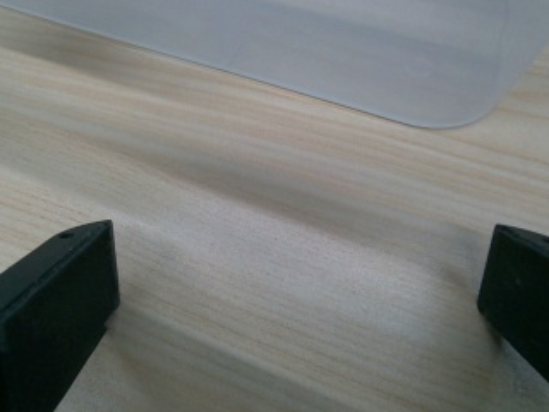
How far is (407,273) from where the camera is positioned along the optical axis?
10.5 centimetres

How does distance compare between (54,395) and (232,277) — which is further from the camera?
(232,277)

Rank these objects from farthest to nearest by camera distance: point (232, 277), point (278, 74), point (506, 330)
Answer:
1. point (278, 74)
2. point (232, 277)
3. point (506, 330)

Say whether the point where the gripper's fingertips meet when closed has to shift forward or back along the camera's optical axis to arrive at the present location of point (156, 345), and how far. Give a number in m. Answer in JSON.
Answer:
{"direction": "back", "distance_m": 0.018}

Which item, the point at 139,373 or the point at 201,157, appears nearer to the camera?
the point at 139,373

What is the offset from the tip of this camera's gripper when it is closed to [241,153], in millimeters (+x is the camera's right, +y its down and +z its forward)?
(-15, -23, 8)

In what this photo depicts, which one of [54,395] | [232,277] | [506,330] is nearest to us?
[54,395]

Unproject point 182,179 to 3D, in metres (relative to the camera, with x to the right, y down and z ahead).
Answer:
(-0.029, -0.008, 0.116)

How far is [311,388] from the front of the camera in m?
0.092

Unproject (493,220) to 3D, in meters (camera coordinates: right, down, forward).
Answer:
(0.065, 0.004, 0.114)

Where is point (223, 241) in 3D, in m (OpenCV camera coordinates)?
(-0.015, 0.010, 0.107)

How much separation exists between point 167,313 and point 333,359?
45 mm

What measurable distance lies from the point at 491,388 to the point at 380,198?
5.7cm

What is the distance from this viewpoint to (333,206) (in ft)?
0.373

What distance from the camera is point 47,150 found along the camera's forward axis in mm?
119

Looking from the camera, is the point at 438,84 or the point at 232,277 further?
the point at 438,84

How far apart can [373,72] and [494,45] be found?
0.052 m

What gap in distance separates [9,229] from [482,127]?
0.155 meters

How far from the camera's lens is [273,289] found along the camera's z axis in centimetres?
10.2

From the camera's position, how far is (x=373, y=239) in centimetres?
11.0

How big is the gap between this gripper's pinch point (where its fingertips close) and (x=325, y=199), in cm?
1.4

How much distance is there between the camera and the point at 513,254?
0.251 feet

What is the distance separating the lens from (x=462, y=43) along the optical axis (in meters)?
0.147

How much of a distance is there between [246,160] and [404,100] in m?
0.061

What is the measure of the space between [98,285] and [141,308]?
2.8 centimetres

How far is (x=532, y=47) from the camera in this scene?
14.8cm

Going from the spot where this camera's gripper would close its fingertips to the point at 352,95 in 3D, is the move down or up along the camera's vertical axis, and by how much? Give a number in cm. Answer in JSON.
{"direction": "up", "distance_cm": 4.6}
